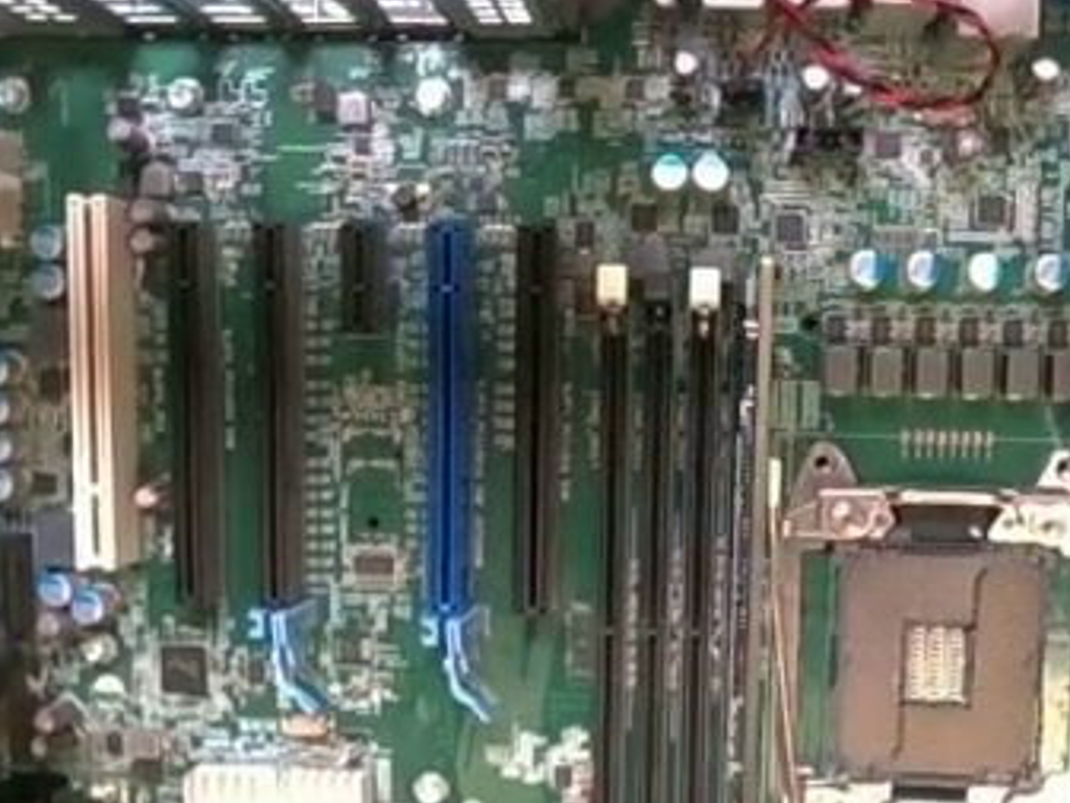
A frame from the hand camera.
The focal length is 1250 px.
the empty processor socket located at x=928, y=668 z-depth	29.6 cm
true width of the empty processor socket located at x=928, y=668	4.7 cm
